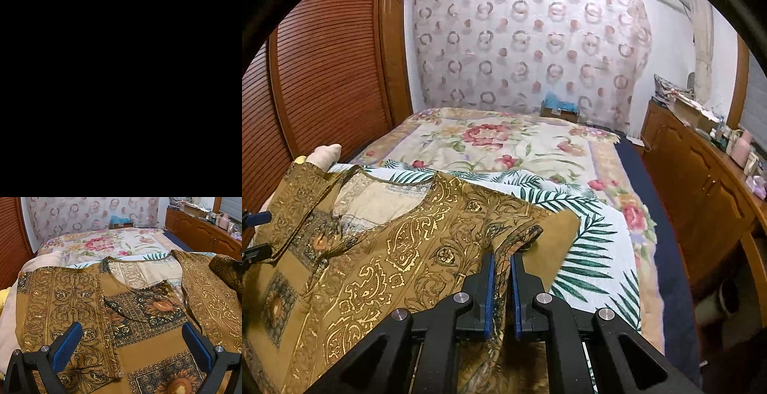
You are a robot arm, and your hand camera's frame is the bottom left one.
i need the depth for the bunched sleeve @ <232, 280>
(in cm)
Approximately 19.7 cm
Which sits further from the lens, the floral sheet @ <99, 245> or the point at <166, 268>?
The floral sheet @ <99, 245>
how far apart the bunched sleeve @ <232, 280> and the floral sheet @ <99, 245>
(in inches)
Approximately 35.6 in
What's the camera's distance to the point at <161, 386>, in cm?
Approximately 10.7 cm
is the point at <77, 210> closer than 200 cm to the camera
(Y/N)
Y
